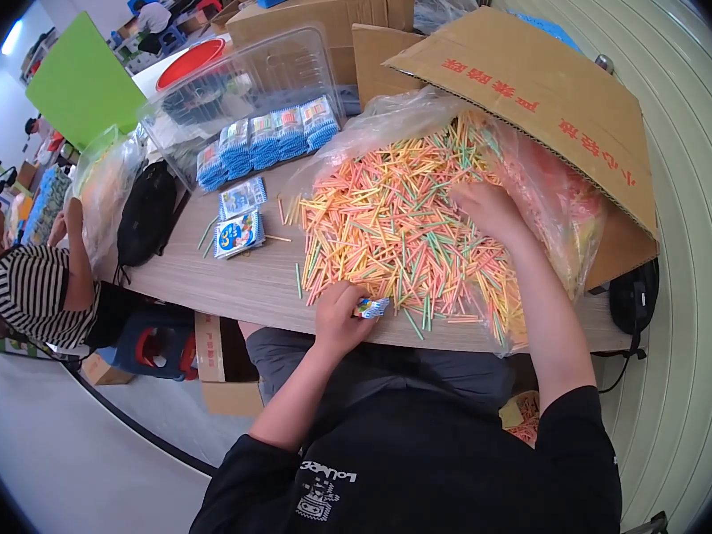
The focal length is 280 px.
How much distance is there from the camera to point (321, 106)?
0.508 metres

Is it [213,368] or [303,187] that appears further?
[213,368]

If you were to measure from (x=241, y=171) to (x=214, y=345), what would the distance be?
23.48 inches

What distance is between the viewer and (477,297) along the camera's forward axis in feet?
1.392

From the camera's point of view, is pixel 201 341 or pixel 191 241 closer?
pixel 191 241

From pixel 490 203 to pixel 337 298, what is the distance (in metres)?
0.260

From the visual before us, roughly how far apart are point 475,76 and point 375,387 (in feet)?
1.641

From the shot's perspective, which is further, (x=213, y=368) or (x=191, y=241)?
(x=213, y=368)

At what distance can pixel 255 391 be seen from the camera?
30.71 inches

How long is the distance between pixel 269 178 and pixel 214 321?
0.565 metres

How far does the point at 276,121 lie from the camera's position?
0.515m

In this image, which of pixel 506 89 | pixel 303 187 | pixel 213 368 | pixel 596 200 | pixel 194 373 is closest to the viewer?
pixel 506 89

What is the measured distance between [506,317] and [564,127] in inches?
12.37

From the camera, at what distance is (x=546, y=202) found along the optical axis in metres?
0.349

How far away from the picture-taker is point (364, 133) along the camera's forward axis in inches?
15.33

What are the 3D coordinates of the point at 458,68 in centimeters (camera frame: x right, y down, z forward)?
(12.5, -24.3, 25.4)

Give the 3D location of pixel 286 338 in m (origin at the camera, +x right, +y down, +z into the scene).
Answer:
(-0.139, 0.142, 0.525)

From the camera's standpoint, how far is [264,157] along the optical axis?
0.523 metres

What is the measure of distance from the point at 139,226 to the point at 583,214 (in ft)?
3.306

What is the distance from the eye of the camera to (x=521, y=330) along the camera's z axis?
15.81 inches

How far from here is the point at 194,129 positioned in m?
0.547

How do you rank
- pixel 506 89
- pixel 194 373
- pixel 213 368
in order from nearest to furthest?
pixel 506 89 < pixel 213 368 < pixel 194 373

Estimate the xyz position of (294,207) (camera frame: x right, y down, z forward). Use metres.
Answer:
(-0.120, -0.116, 0.516)
